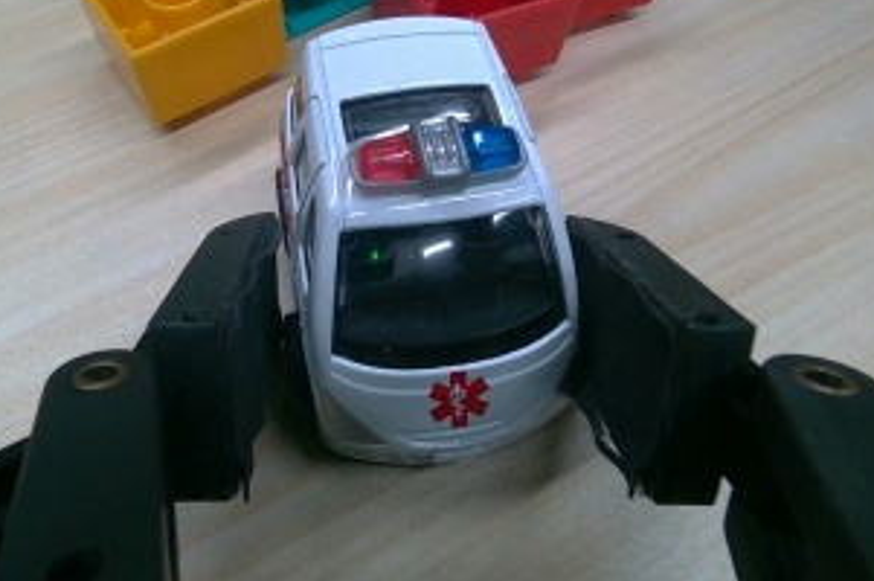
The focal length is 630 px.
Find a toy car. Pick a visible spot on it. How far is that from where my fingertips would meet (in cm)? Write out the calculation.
Where the fingertips would meet: at (419, 277), depth: about 11.4 cm
Toy car: at (431, 323), depth: about 7.6 cm
Ahead = object depth - fingertip depth = 7.6 - 11.4 = -3.8 cm
Right of the fingertips: about -0.2 cm
Down from the fingertips: about 0.3 cm
Total distance = sqrt(ahead^2 + right^2 + down^2) = sqrt((-3.8)^2 + (-0.2)^2 + 0.3^2) = 3.8 cm
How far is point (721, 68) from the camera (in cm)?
14.4
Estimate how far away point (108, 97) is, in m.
0.138
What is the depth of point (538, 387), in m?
0.080
